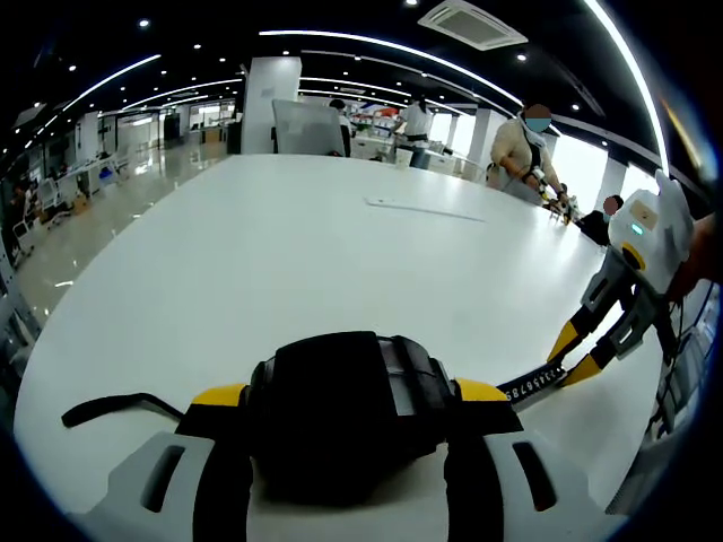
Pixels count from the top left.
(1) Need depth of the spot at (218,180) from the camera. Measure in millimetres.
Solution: About 507 mm from the camera.
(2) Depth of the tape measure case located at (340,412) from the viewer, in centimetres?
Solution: 6.0 cm from the camera.
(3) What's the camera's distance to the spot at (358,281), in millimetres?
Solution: Roughly 251 mm.
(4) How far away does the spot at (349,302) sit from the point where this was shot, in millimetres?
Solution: The camera is 224 mm from the spot at (349,302).
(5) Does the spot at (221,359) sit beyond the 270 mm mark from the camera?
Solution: No
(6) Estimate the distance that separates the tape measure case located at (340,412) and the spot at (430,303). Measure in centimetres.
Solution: Somewhere around 19.9 cm.
